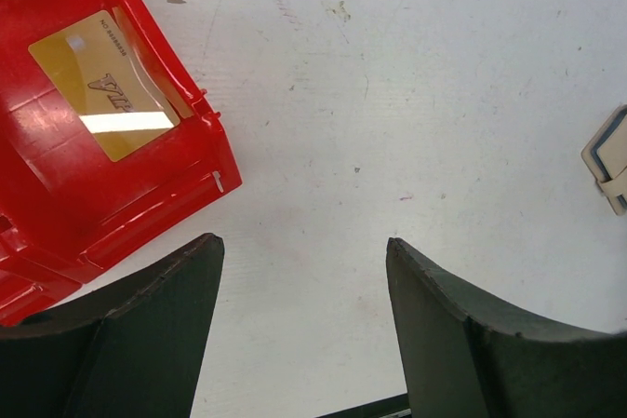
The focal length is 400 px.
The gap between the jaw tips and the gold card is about 21.3 centimeters.
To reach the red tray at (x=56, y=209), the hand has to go left.
